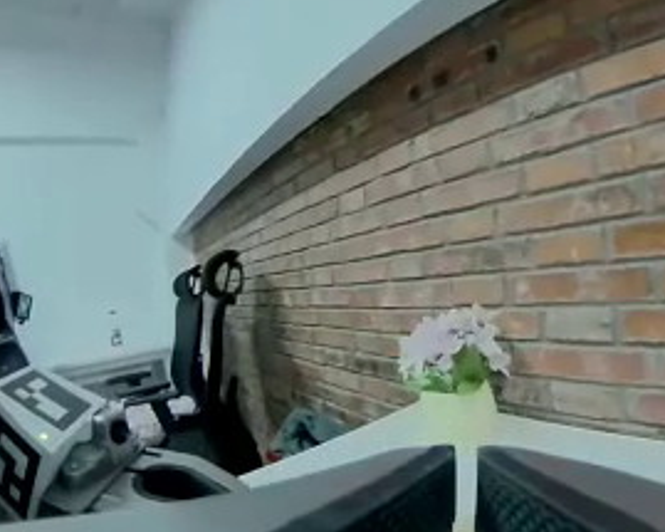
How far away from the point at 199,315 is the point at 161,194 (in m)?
1.284

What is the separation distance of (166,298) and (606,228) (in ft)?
8.752

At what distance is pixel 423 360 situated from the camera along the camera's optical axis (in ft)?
1.782

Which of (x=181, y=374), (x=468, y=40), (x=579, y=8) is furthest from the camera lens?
(x=181, y=374)

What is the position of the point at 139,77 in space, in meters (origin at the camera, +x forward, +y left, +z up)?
(2.815, 1.583, 1.432)

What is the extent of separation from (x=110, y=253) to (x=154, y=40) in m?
1.772

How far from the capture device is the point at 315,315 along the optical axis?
1180mm

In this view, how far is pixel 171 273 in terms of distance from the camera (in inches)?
104.74

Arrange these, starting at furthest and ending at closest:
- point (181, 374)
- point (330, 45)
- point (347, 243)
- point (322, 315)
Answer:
point (181, 374) → point (322, 315) → point (347, 243) → point (330, 45)

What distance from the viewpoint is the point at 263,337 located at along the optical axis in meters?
1.640

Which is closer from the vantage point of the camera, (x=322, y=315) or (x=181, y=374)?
(x=322, y=315)

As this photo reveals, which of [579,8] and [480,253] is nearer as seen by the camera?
[579,8]

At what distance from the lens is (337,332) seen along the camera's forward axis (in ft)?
3.513

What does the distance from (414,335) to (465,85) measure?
0.453m

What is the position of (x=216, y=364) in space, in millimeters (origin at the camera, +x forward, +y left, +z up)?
(1243, 387, -316)

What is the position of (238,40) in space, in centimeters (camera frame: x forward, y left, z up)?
(127.3, 37.3, 79.0)

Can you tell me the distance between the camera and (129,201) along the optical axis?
265.8cm

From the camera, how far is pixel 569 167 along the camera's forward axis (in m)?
0.449

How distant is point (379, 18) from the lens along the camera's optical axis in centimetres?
58.5

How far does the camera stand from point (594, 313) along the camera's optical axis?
0.432m

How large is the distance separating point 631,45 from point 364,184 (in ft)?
2.091

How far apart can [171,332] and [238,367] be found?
0.672m

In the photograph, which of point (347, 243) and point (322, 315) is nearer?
point (347, 243)
